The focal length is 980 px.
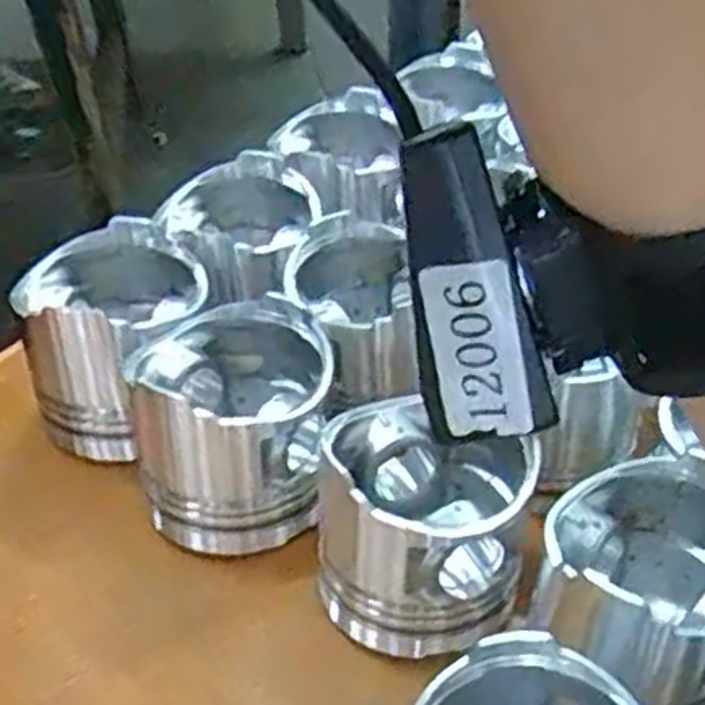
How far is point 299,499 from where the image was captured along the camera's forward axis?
1.543 ft

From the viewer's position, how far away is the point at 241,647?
0.42 metres

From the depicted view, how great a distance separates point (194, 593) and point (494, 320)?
0.28 m

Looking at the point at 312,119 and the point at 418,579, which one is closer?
the point at 418,579

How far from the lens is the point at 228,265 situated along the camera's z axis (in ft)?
1.79

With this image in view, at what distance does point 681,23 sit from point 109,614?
35.1 centimetres

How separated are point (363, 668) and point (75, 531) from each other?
0.529ft

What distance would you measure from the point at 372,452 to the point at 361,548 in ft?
0.15

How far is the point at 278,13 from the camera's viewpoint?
1427 mm

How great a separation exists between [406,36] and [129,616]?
527 millimetres

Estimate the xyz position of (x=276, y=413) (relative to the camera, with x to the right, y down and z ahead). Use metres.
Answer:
(-0.031, 0.027, 0.433)

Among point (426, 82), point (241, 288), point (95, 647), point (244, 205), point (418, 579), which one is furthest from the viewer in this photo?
point (426, 82)

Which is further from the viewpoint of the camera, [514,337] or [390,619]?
[390,619]

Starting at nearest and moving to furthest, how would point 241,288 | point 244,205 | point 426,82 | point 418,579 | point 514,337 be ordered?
point 514,337 → point 418,579 → point 241,288 → point 244,205 → point 426,82

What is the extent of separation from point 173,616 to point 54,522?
0.09 metres

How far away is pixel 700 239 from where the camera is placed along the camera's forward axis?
18.1cm

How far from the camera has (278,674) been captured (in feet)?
1.33

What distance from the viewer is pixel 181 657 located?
0.42 meters

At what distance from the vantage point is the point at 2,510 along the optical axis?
0.50 metres

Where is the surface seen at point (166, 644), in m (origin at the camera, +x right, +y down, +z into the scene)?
(-0.077, 0.124, 0.424)

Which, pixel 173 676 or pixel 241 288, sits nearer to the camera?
pixel 173 676

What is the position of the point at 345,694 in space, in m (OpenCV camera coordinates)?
(-0.002, 0.140, 0.396)

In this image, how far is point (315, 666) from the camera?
1.338 feet
